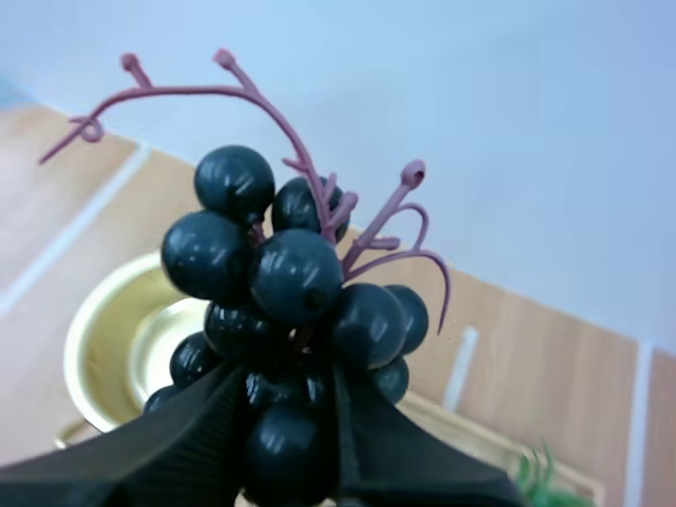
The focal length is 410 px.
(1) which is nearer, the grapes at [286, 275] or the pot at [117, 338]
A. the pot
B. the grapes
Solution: B
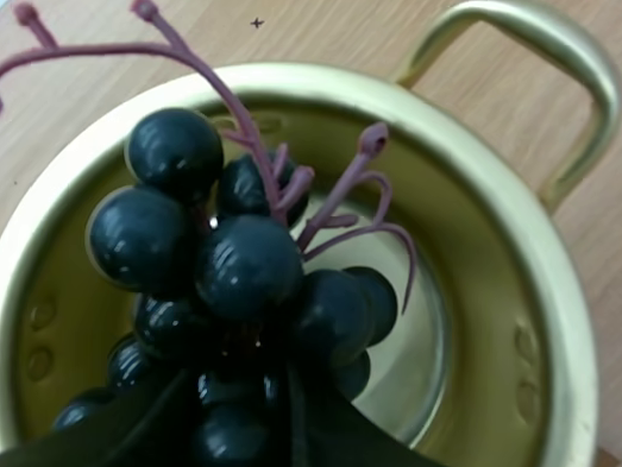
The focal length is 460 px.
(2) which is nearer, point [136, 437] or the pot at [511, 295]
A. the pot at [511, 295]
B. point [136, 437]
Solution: B
